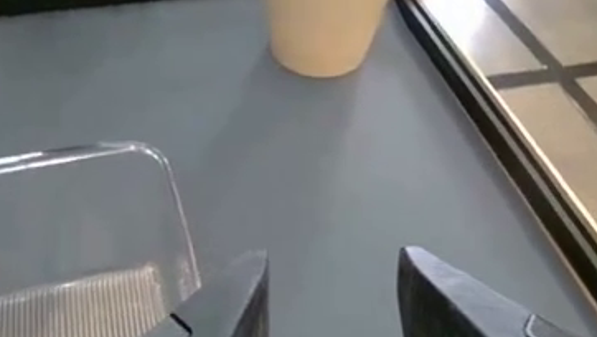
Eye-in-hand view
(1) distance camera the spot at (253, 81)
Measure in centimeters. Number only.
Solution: 48.5
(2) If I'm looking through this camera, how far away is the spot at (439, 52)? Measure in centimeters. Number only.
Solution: 51.3
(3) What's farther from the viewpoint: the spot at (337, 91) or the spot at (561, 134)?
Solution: spot at (561, 134)
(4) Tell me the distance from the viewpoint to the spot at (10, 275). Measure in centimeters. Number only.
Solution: 32.2
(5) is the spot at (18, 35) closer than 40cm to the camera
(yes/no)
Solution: No.
